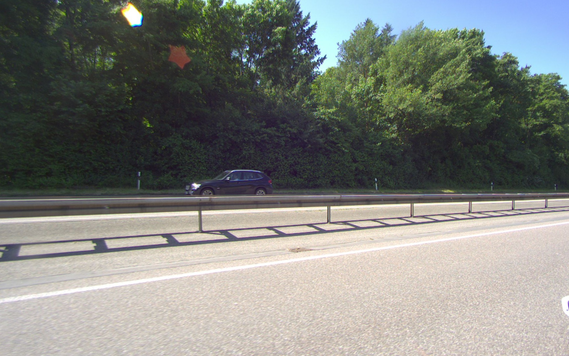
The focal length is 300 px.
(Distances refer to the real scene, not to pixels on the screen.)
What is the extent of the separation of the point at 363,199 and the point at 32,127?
1915 cm

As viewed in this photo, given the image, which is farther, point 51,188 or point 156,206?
point 51,188

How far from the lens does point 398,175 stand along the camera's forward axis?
3363 centimetres

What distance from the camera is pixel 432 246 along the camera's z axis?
6.74 metres

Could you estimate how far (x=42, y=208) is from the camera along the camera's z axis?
5574mm

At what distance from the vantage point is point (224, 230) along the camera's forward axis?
297 inches

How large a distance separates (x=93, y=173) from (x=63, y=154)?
1.96 m

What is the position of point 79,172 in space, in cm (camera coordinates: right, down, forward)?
(-1293, -32, 1902)

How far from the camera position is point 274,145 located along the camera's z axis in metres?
26.0

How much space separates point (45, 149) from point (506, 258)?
22913mm

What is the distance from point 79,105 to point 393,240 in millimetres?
18657

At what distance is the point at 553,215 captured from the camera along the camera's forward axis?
44.4 ft

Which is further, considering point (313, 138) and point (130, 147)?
point (313, 138)

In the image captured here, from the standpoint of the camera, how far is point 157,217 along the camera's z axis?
8.13 meters

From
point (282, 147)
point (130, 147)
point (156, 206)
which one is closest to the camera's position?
point (156, 206)

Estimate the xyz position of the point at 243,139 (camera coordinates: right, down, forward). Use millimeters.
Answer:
(-3368, -3074, 24849)

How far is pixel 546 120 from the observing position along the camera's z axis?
2123 inches

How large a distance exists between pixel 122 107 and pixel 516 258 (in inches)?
920

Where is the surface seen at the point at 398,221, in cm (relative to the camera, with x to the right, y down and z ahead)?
(382, 141, 999)

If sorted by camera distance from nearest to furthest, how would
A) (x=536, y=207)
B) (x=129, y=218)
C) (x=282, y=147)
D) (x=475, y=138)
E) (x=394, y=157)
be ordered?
1. (x=129, y=218)
2. (x=536, y=207)
3. (x=282, y=147)
4. (x=394, y=157)
5. (x=475, y=138)

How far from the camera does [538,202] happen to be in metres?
18.6

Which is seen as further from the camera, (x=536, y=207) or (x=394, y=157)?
(x=394, y=157)

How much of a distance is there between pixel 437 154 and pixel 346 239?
121 feet
